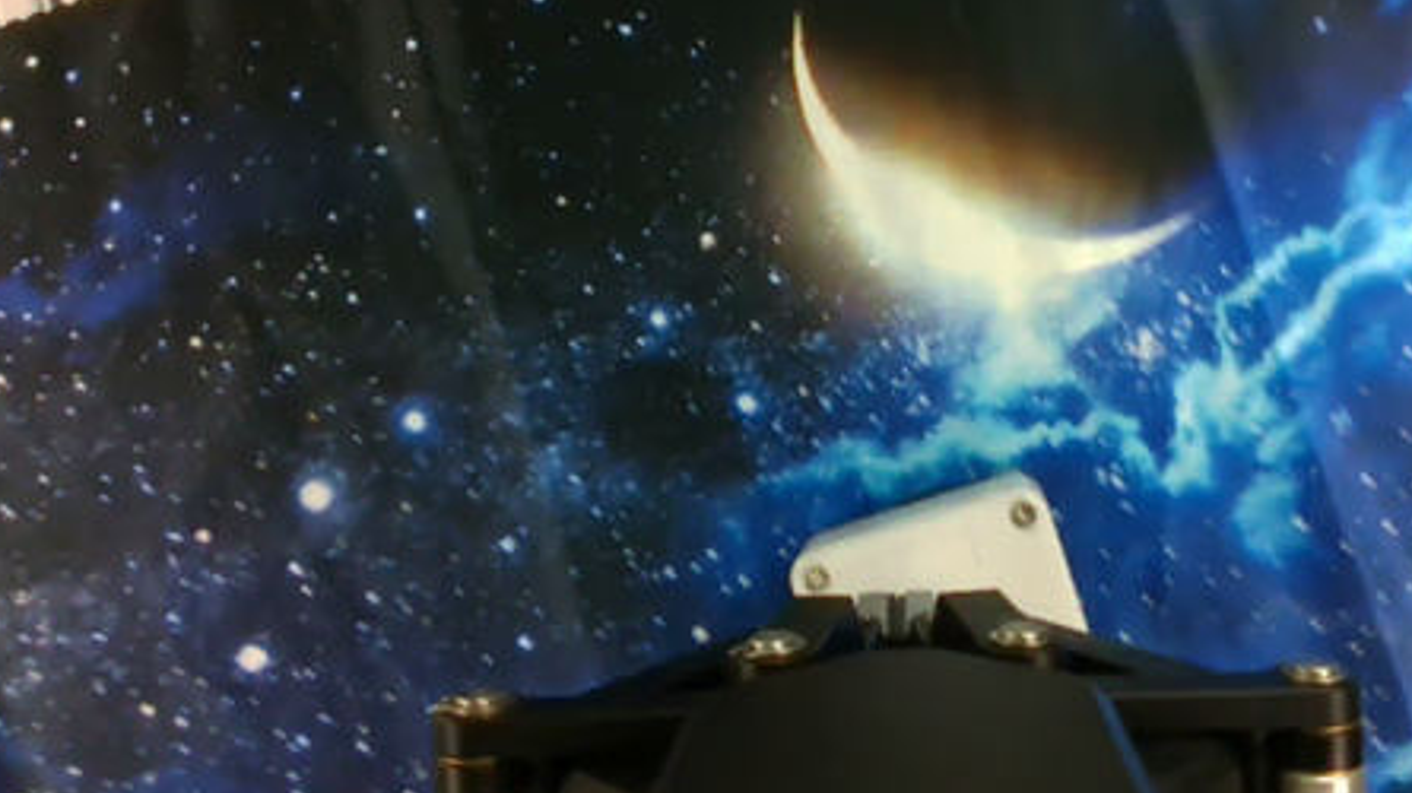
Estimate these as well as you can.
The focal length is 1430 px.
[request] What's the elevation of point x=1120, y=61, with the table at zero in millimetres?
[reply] Its height is 0 mm.
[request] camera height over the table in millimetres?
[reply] It's 449 mm up.
